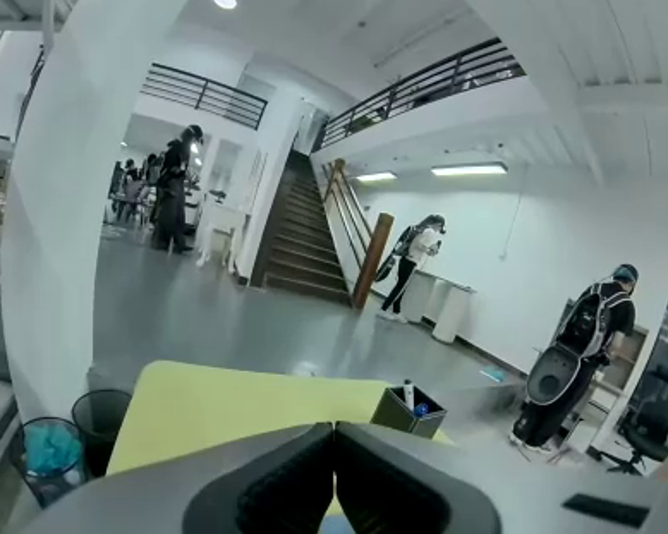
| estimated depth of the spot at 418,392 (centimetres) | 45 |
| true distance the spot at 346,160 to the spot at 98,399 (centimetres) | 473 |
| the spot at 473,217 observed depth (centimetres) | 335 |
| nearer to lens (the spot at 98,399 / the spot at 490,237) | spot at 98,399 |
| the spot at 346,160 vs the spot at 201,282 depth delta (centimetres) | 238 |
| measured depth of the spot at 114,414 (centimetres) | 63 |
